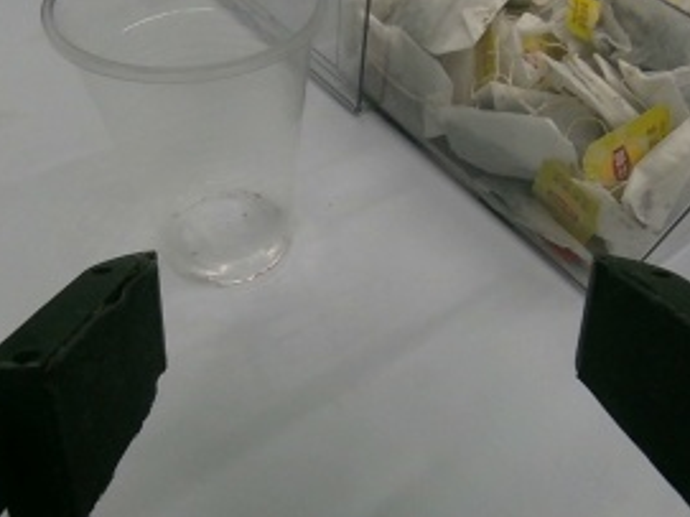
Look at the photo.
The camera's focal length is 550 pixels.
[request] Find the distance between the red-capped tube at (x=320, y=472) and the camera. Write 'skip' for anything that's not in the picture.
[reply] skip
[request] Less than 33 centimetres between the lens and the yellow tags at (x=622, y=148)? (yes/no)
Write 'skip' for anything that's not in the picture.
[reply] yes
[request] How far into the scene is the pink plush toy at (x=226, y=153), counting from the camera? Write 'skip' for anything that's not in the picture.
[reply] skip
